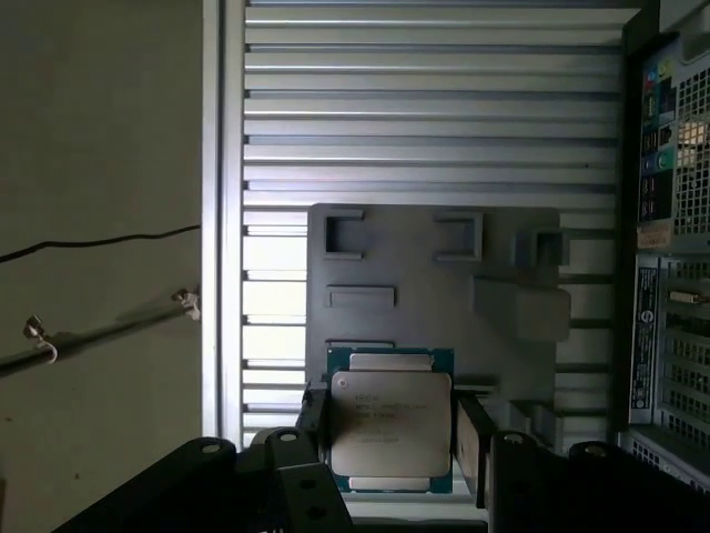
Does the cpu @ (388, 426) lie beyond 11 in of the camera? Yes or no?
no
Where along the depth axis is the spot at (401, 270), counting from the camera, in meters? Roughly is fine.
0.38
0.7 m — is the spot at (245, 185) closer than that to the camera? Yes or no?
yes
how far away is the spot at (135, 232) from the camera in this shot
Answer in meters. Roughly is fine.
1.21
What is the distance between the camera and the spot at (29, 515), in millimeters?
1260
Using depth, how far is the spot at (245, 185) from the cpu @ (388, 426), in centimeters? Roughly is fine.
29
